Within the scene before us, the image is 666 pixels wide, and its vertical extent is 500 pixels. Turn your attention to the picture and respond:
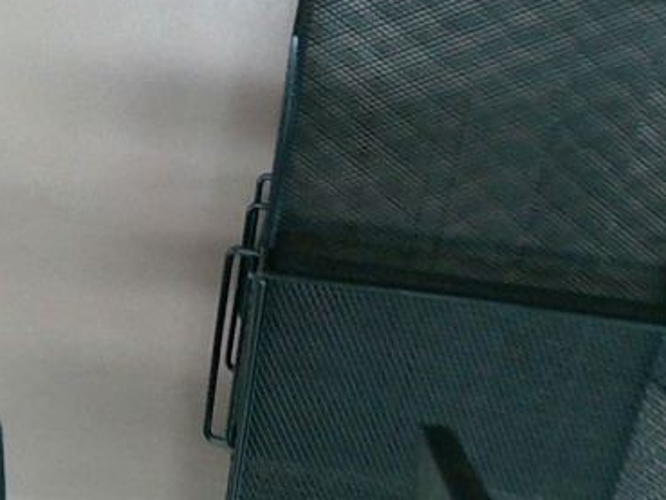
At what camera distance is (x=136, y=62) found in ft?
1.228

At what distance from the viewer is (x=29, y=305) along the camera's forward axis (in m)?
0.418

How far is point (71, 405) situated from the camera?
1.450 ft

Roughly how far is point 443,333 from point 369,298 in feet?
0.163

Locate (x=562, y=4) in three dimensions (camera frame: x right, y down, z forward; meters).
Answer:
(0.123, -0.132, 0.377)

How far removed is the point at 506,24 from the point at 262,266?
8.31 inches

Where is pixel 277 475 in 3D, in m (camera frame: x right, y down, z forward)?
(-0.036, 0.141, 0.452)

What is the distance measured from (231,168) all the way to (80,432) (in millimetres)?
202

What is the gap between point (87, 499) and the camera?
0.465 m

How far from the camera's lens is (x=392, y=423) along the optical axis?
0.452m

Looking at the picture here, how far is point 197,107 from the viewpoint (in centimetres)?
38.5

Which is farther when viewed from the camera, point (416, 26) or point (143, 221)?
point (143, 221)

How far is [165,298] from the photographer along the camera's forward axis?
1.383 feet

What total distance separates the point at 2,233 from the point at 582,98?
1.126 feet

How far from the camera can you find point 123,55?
373mm

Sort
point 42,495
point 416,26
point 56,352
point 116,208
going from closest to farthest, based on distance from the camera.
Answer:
point 416,26 < point 116,208 < point 56,352 < point 42,495

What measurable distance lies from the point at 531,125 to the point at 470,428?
192 mm

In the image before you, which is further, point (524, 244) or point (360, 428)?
point (360, 428)

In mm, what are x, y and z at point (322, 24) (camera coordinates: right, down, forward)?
(-6, -123, 371)

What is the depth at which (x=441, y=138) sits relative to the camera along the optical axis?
39.6 centimetres

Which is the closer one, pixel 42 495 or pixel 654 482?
pixel 654 482

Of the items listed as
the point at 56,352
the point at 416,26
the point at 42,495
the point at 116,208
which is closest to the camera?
the point at 416,26

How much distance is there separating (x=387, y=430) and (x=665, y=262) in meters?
0.193
